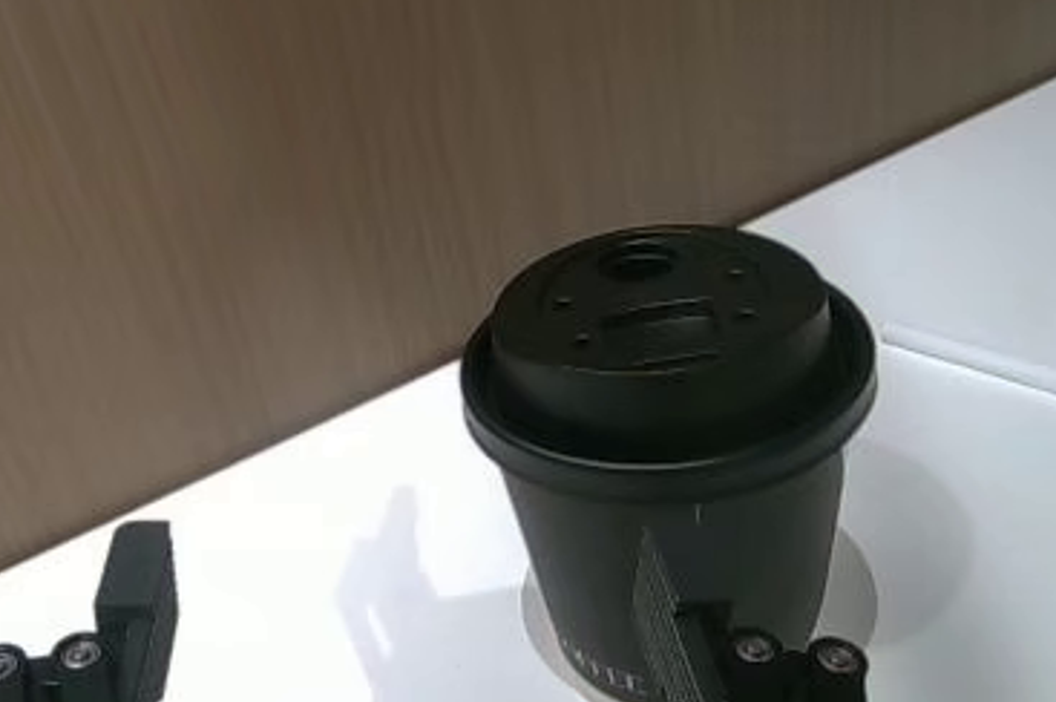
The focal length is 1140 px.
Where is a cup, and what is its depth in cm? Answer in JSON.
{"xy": [666, 378], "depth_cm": 20.4}
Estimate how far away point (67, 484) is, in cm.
38.6
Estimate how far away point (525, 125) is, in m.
0.42
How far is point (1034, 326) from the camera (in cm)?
36.9
